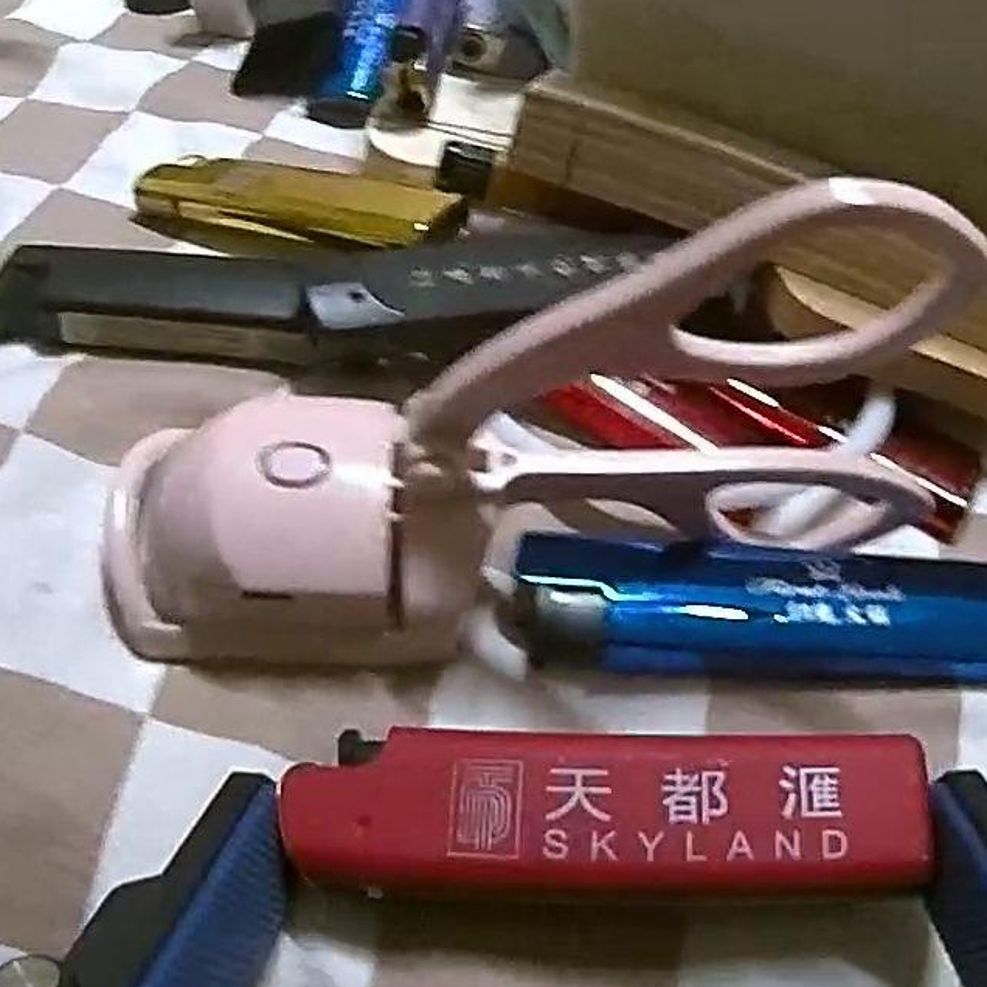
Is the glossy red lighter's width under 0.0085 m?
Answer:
Nope
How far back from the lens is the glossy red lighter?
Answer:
0.106 m
